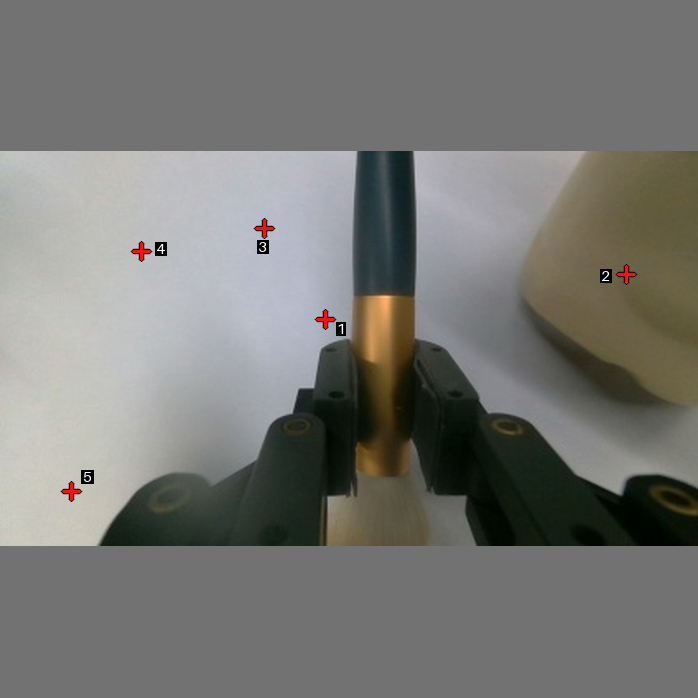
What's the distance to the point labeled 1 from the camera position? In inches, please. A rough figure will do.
7 inches
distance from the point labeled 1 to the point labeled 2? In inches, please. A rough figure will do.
4 inches
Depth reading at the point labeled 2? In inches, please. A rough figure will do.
4 inches
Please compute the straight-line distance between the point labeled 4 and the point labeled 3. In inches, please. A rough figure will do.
3 inches
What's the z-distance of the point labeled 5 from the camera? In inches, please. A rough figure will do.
7 inches
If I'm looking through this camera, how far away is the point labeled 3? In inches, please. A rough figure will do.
7 inches
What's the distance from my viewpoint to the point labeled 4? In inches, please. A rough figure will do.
8 inches
